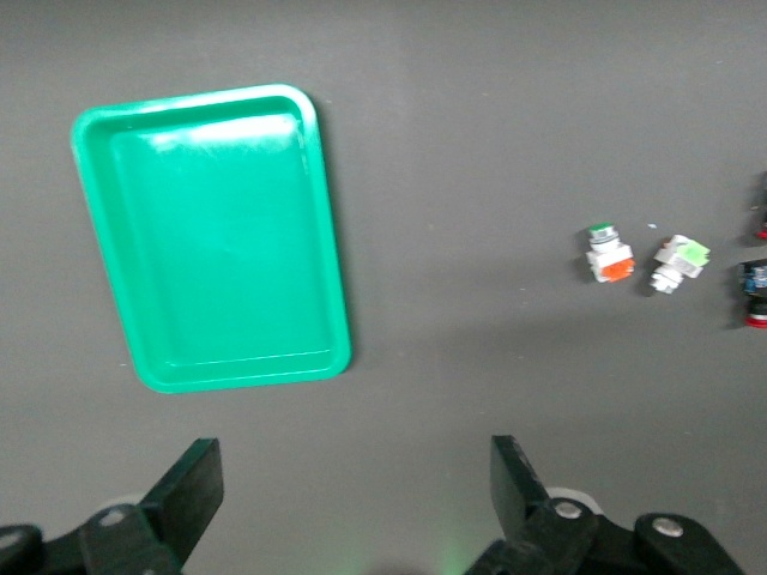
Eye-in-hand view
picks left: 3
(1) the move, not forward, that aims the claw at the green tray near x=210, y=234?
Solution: left: 19.8 cm; up: 9.7 cm
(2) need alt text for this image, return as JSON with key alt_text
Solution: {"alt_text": "Empty green tray on a grey surface, with small white and dark objects to the right and black gripper fingers at the bottom edge"}
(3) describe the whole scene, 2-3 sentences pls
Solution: An empty, shiny green tray with rounded corners sits on the left of a plain grey surface. On the right are two small white pieces with green and orange parts, plus dark pieces with red parts near the right edge. Two black gripper fingers reach in from the bottom.
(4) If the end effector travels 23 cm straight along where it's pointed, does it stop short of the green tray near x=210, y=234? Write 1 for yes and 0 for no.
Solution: 1
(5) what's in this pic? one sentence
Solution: A wrist or gripper camera view of a grey surface with an empty green tray on the left, a few small objects on the right and black gripper fingers at the bottom.
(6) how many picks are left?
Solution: There are 3 picks left.
